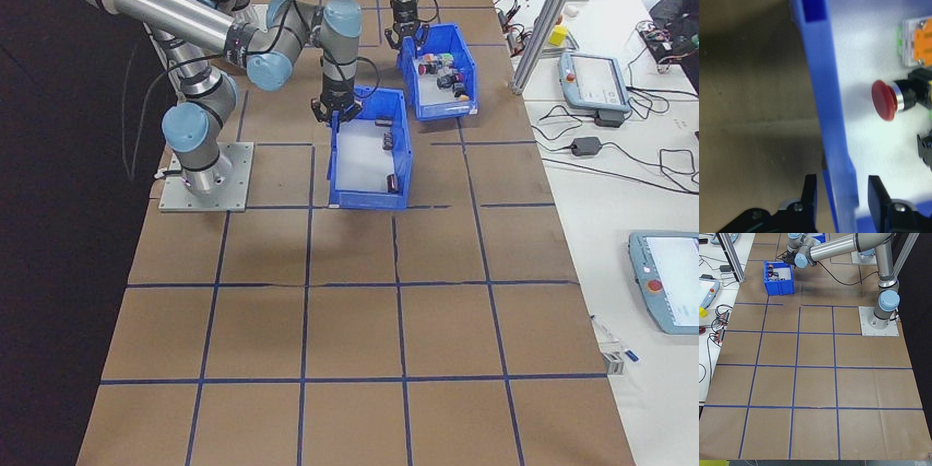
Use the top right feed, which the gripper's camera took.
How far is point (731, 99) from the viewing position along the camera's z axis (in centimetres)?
22.9

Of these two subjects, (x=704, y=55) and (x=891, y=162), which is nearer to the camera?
(x=704, y=55)

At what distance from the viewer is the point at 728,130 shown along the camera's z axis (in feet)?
0.793

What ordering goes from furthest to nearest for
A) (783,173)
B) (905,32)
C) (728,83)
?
(783,173), (728,83), (905,32)

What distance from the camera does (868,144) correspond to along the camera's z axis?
25.9 cm

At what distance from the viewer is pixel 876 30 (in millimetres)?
207

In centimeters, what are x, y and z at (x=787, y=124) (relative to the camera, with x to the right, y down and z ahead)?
(-3.0, 0.9, 24.7)

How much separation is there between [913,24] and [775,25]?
120mm

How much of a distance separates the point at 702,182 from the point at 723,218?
0.060 metres

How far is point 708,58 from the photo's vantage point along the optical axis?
211 mm

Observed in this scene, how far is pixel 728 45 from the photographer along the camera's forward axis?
20.8 centimetres

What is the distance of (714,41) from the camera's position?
8.08 inches

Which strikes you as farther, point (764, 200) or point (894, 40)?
point (764, 200)

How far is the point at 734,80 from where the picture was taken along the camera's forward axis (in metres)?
0.222

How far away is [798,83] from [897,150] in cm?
14.2

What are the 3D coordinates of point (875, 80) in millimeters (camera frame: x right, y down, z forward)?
(61, -36, 228)

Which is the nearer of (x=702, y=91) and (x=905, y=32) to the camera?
(x=905, y=32)

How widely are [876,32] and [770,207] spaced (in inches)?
9.43

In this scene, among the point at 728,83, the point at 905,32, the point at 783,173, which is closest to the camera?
the point at 905,32

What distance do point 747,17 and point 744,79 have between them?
57 millimetres

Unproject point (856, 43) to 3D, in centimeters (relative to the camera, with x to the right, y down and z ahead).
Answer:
(3.9, -6.8, 21.1)

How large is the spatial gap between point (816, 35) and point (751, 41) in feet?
0.483

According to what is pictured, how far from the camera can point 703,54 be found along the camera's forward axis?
0.685ft
